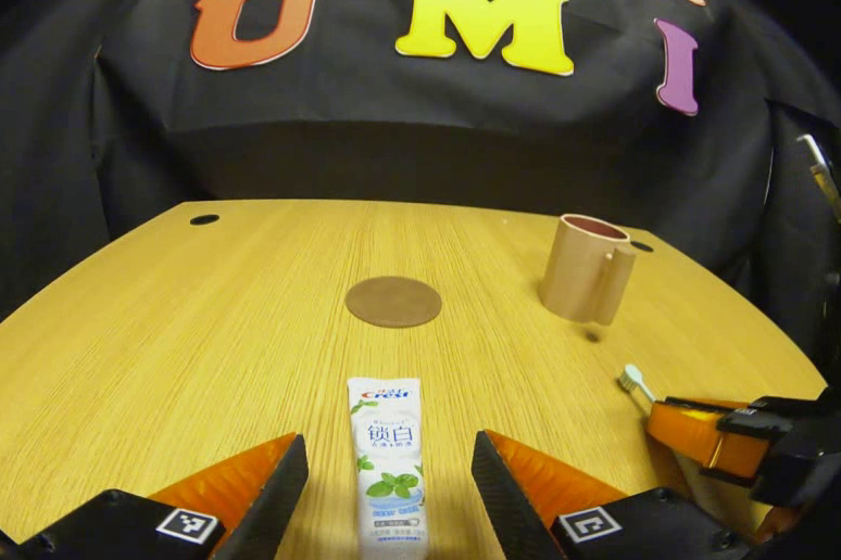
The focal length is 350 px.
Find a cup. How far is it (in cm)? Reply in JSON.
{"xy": [594, 256], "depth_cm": 26.3}
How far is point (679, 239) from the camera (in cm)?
62.9
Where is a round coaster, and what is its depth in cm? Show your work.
Pixel: (391, 302)
Endpoints: (346, 302), (440, 302)
Apparent size = 440 - 346 = 94 px
Real size ≈ 8.9 cm
Distance = focal length × real size / apparent size = 350 × 8.9 / 94 = 33.1 cm
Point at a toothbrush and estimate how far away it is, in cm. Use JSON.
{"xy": [632, 381], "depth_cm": 21.6}
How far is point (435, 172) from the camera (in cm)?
59.6
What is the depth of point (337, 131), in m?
0.55
